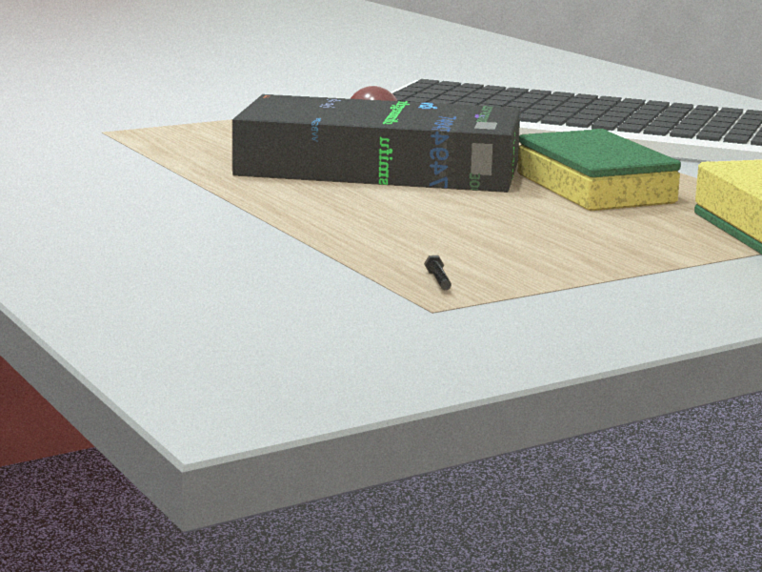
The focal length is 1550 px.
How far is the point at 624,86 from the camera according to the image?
1.363m

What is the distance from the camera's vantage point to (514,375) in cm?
69.7

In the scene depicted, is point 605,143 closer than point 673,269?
No

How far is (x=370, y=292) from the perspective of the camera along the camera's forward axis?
0.805 metres

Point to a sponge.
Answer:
[598,169]

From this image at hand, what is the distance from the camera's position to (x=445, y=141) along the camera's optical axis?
997 millimetres

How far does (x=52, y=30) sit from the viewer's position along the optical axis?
1584 mm

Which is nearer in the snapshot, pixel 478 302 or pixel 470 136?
pixel 478 302

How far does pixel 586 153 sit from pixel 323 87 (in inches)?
15.37

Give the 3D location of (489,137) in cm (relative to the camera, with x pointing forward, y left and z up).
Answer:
(99.2, -6.9, 9.5)

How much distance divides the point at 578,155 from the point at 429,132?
9.7 cm

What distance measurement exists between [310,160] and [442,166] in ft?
0.284

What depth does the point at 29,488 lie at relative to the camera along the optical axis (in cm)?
232.2

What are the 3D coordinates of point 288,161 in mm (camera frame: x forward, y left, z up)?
(1017, 61, 81)

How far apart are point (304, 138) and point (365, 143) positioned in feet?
0.132

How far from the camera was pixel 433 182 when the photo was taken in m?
1.006

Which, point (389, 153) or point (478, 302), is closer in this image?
point (478, 302)

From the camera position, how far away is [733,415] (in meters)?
2.654
